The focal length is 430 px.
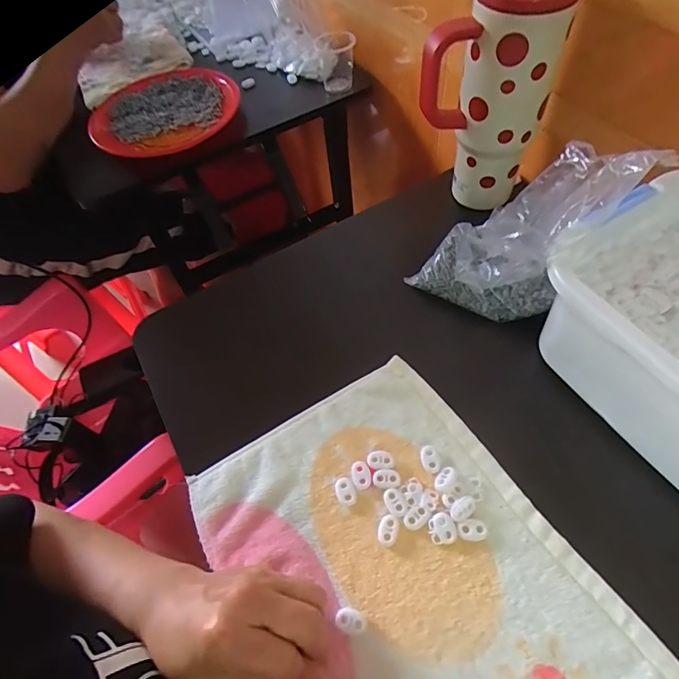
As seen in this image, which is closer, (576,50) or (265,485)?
(265,485)

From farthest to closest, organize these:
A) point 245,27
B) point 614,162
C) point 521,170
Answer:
1. point 245,27
2. point 521,170
3. point 614,162

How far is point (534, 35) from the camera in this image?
1.184 feet

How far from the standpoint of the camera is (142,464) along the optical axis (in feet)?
2.158

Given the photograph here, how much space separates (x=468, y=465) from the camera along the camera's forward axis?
356mm

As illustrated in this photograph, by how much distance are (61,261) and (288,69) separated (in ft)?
1.875

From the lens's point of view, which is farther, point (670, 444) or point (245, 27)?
point (245, 27)

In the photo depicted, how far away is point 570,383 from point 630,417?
0.053m

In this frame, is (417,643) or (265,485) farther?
(265,485)

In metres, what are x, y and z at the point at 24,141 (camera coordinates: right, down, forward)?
(-0.458, -0.288, 0.630)

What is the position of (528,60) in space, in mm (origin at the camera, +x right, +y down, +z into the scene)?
(163, -241, 374)

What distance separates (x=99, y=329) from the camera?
3.252 feet

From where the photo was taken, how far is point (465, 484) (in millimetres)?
347

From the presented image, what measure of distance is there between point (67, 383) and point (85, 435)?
201 mm

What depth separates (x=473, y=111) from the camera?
0.428m

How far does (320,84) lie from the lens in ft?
2.440

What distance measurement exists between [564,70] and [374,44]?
39.7cm

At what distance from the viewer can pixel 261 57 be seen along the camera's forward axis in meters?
0.818

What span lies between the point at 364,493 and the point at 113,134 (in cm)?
65.9

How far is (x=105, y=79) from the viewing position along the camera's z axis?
813mm

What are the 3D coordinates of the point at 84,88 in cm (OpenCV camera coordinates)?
(-47.6, -46.8, 80.8)

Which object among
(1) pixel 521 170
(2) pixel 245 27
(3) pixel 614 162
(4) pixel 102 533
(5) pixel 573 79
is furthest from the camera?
(2) pixel 245 27

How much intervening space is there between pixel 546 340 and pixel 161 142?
24.70 inches
